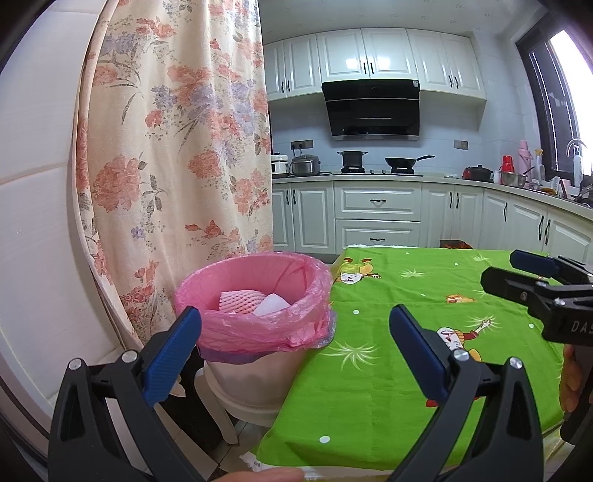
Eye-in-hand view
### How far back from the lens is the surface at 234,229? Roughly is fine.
Around 2 ft.

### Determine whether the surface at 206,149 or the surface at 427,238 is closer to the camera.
The surface at 206,149.

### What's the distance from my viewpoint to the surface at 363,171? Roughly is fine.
Around 6 ft.

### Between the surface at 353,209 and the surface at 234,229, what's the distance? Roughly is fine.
Around 5 ft.

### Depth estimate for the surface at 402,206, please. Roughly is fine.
Around 6 ft.

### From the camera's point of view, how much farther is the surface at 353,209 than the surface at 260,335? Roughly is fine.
Around 5 ft.

